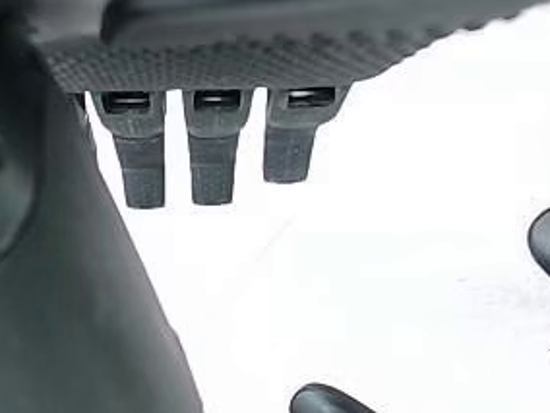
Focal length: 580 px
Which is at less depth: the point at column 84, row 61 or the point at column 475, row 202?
The point at column 84, row 61
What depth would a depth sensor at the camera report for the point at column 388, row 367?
62.2 cm
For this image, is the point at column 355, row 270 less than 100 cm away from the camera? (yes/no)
Yes
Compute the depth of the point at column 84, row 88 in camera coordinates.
8.4 cm
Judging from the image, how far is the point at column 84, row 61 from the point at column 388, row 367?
59.7 cm
